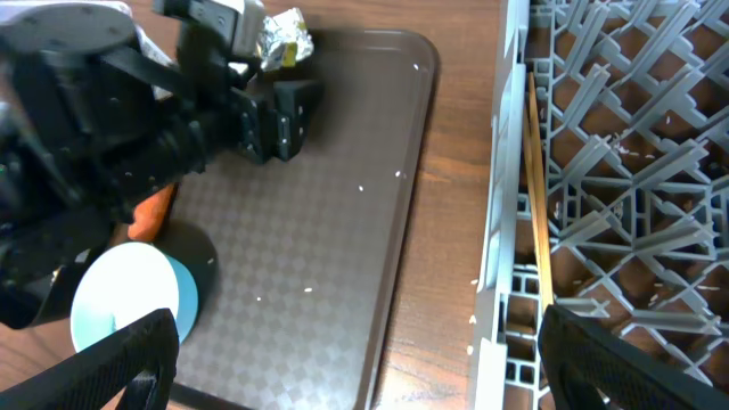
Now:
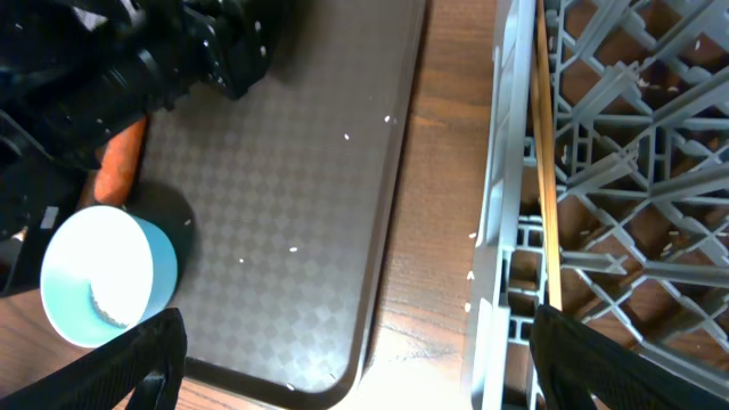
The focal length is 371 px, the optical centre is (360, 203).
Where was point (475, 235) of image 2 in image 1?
[477, 281]
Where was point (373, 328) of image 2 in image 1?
[380, 367]
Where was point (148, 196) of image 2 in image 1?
[176, 235]
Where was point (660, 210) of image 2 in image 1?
[644, 263]
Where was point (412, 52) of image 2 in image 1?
[421, 117]
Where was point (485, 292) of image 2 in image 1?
[485, 331]
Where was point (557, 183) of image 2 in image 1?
[550, 236]
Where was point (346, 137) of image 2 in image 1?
[361, 188]
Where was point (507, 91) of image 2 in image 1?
[503, 154]
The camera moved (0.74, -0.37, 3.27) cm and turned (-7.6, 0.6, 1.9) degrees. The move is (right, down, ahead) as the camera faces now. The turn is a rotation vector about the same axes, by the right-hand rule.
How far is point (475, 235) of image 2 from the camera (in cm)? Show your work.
Match in image 1: (477, 281)
Lens distortion: small
Without the rotation = (477, 281) rotated by (7.6, -0.6, -1.9) degrees = (472, 227)
Parallax in y = 227 - 235 = -8 px, too small to triangulate
Depth ≈ 29.7 cm
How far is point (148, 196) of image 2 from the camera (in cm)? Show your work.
Match in image 1: (176, 235)
Lens distortion: small
Without the rotation = (176, 235) rotated by (7.6, -0.6, -1.9) degrees = (172, 192)
Parallax in x = 172 - 148 = 24 px
Pixels from centre = 172 - 360 = -188 px
Depth = (focal length · move right - pixels from centre · move ahead) / parallax = (371 · 0.74 - (-188) · 3.27) / 24 = (274.54 - (-614.76)) / 24 = 889.3 / 24 = 37.1 cm
